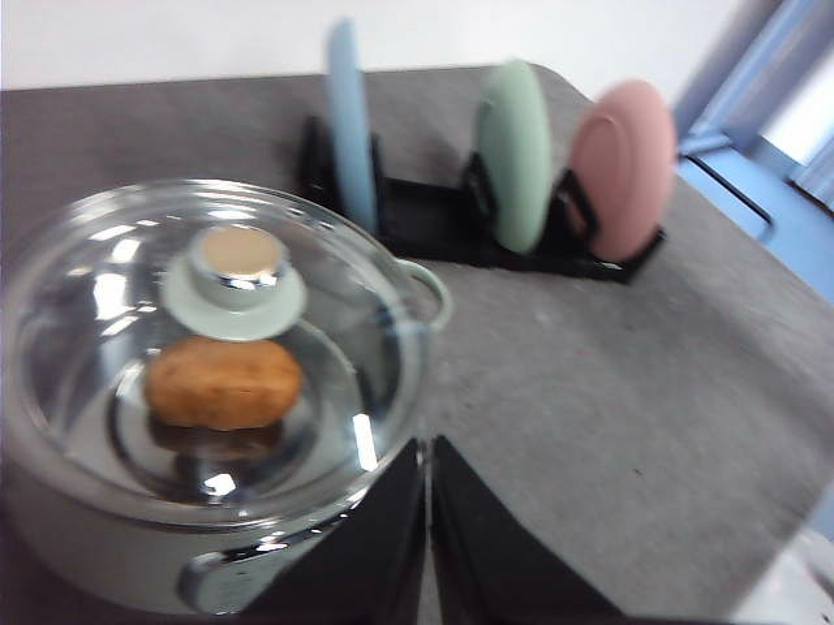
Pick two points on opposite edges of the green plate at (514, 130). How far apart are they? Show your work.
Actual size ≈ 19.3 cm
Edges: (508, 63), (520, 253)
Size in pixels = √((520 − 508)² + (253 − 63)²) = 190 px
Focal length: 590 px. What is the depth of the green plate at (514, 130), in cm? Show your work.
Depth = focal length × actual size / size in pixels = 590 × 19.3 / 190 = 59.9 cm
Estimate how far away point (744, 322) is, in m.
0.756
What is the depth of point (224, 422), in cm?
37.3
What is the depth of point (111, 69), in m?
0.671
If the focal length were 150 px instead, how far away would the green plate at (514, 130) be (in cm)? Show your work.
Depth = focal length × actual size / size in pixels = 150 × 19.3 / 190 = 15.2 cm
